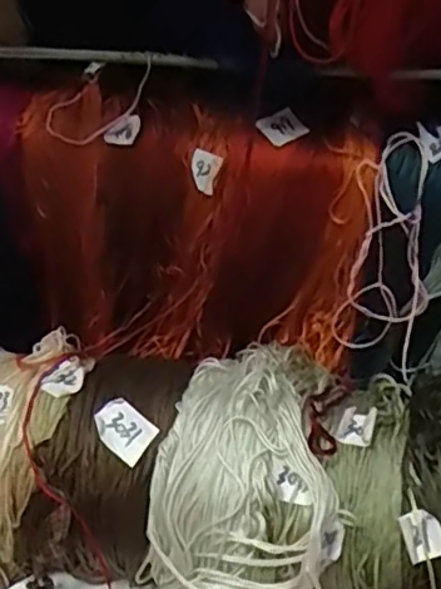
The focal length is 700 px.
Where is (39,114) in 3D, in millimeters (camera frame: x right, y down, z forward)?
(-109, -109, 426)

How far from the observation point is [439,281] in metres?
0.402

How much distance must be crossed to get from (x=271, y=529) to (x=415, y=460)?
6.7 centimetres

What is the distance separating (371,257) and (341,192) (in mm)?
41

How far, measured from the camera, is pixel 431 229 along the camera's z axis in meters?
0.386

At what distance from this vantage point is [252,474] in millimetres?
294

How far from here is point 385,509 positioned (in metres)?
0.286

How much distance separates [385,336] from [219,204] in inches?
5.10

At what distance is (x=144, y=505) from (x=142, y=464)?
0.72 inches

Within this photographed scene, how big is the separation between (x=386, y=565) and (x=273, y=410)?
7.8 centimetres

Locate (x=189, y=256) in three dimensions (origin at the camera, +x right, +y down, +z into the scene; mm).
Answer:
(-19, -23, 428)

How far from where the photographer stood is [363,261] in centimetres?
40.3

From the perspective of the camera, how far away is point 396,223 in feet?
1.259

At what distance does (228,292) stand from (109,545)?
6.93 inches

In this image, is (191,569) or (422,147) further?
(422,147)

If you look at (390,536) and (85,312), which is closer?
(390,536)

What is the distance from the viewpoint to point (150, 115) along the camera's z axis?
416 mm

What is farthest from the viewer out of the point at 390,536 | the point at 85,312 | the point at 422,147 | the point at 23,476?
the point at 85,312

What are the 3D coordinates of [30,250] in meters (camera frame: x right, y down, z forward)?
(-0.128, -0.030, 0.475)

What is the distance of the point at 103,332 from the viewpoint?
0.463 m

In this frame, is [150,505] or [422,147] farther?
[422,147]

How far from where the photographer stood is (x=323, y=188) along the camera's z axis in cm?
40.5

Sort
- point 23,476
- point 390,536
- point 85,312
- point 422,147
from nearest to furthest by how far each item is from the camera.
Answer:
point 390,536 < point 23,476 < point 422,147 < point 85,312
